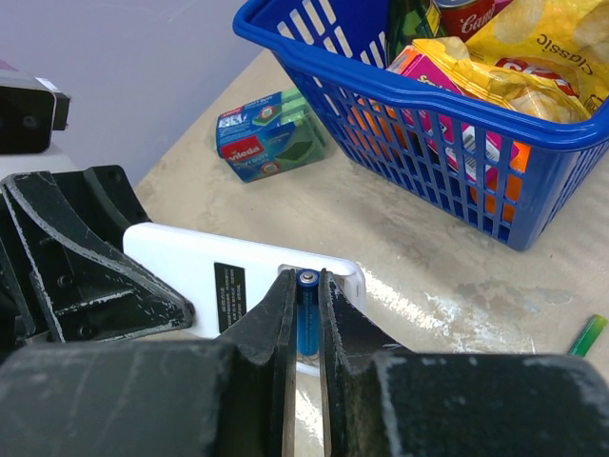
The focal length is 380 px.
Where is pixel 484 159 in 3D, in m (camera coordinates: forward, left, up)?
(0.235, -0.109, 0.047)

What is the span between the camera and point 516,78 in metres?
0.295

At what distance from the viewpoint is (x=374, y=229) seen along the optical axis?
0.406 metres

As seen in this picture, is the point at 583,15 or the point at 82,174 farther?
the point at 583,15

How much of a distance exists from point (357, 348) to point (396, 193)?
0.358 meters

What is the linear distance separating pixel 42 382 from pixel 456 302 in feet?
1.147

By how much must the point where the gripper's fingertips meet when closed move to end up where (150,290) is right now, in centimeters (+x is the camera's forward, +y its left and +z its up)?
(3.4, 7.8, -1.0)

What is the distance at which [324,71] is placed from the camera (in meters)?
0.237

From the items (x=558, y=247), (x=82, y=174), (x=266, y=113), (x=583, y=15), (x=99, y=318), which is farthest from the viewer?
(x=266, y=113)

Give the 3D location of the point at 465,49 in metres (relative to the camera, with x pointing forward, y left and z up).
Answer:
(0.330, -0.137, 0.165)

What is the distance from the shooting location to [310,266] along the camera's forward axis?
14.9cm

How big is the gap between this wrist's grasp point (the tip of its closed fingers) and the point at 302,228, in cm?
29.5

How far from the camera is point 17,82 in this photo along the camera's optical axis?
20.3 cm

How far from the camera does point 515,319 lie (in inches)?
12.47

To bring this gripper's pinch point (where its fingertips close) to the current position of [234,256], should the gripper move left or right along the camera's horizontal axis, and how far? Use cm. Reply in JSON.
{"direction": "left", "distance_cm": 3.3}

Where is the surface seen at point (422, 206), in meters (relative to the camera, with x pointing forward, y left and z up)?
(0.397, -0.118, 0.030)

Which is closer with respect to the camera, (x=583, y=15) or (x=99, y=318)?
(x=99, y=318)

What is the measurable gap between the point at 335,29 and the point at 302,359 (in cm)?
32.9

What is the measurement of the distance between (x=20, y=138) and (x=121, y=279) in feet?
0.354

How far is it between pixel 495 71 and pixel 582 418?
33.5 cm

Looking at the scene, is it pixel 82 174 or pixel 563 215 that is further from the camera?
pixel 563 215

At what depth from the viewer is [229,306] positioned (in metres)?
0.172

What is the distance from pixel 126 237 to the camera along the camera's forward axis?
19.5cm

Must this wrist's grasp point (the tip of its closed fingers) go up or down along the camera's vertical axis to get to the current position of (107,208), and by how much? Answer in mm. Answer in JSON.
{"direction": "up", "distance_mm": 34}

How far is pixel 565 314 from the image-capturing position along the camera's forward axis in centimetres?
30.4

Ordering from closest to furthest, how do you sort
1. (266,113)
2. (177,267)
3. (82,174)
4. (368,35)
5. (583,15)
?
(177,267)
(82,174)
(583,15)
(368,35)
(266,113)

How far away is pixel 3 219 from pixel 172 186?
379 millimetres
